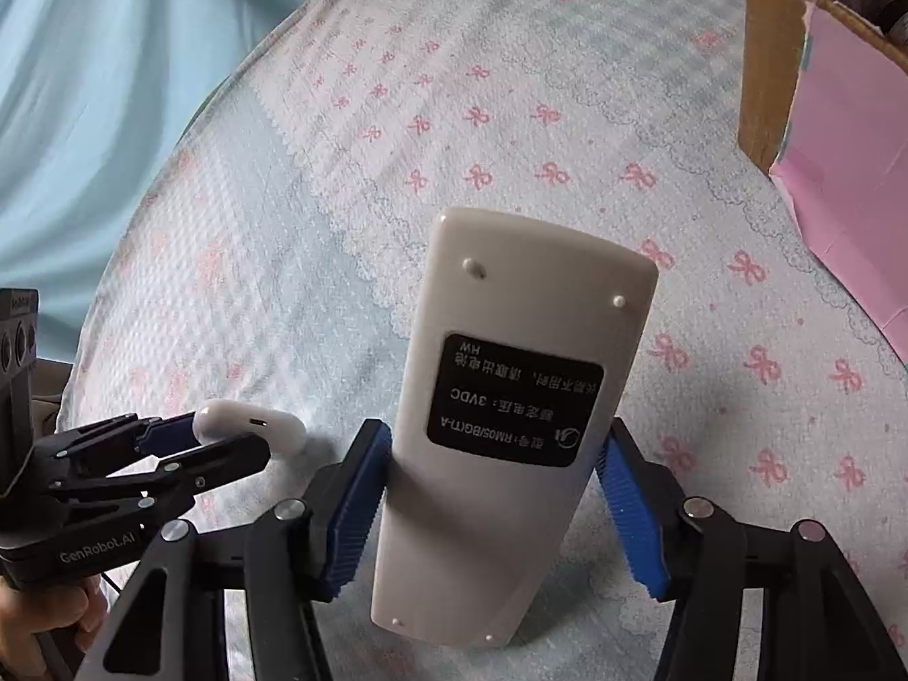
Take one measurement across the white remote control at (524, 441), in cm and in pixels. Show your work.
True span: about 5.1 cm
Edges: (398, 410), (595, 459)
Apparent span = sqrt((595 - 398)^2 + (459 - 410)^2) = 203 px
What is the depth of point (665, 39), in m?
0.17
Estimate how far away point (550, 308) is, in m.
0.09
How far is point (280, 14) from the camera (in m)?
0.54
